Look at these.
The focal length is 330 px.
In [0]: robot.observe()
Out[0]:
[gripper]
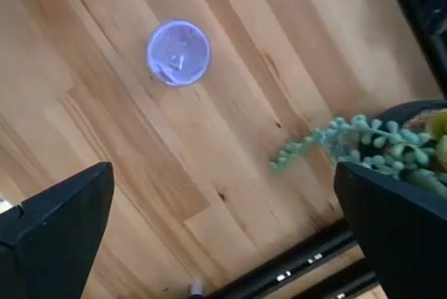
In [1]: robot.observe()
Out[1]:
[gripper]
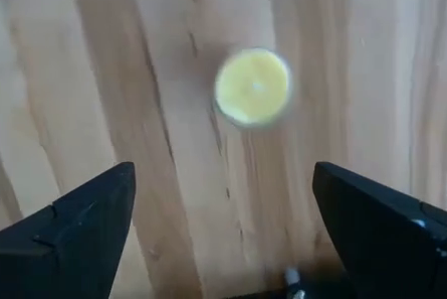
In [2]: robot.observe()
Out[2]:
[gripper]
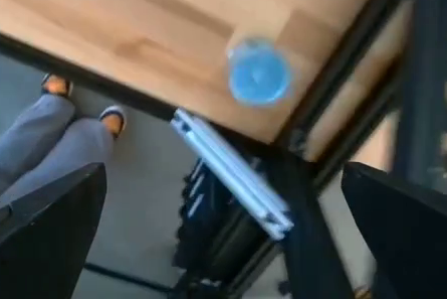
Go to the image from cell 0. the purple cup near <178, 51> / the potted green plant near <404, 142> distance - 18.4 cm
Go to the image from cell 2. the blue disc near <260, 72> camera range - 26.9 cm
